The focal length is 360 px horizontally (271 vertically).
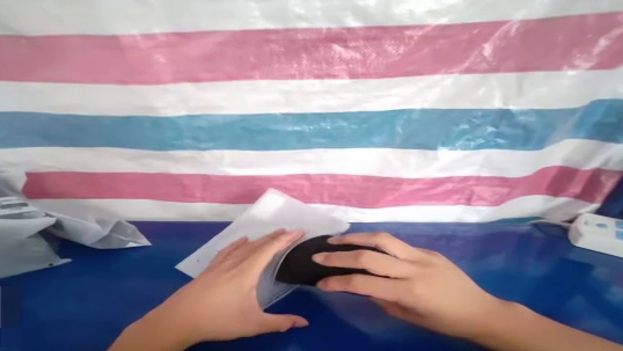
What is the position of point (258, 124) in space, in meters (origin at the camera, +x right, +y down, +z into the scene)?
(-0.080, -0.096, 0.542)

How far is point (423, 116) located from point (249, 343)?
462 mm

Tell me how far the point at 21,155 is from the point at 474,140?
2.298 ft

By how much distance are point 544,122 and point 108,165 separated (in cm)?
64.5

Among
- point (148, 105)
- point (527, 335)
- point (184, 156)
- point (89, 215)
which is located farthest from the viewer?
point (184, 156)

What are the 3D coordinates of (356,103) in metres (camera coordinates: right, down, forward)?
(0.057, -0.128, 0.535)

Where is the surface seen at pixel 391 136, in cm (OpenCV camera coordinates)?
(11.5, -7.4, 58.4)

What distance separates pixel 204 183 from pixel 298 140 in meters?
0.186

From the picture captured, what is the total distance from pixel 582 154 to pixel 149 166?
674 mm

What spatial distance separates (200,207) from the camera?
0.636m

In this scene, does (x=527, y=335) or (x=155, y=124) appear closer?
(x=527, y=335)

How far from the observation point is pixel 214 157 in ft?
1.889

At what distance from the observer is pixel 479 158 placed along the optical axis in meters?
0.581

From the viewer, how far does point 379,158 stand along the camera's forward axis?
59.4cm

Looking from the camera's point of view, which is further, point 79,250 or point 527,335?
point 79,250

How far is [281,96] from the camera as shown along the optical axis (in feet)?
1.709

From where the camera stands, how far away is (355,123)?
56.1cm

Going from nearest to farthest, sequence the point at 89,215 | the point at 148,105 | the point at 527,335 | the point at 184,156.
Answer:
the point at 527,335 → the point at 89,215 → the point at 148,105 → the point at 184,156

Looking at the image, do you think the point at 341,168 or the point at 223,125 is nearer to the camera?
the point at 223,125

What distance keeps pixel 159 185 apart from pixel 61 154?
0.166 m

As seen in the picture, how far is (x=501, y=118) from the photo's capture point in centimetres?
54.5

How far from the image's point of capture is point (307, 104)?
53.0 cm

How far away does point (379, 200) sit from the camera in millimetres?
612
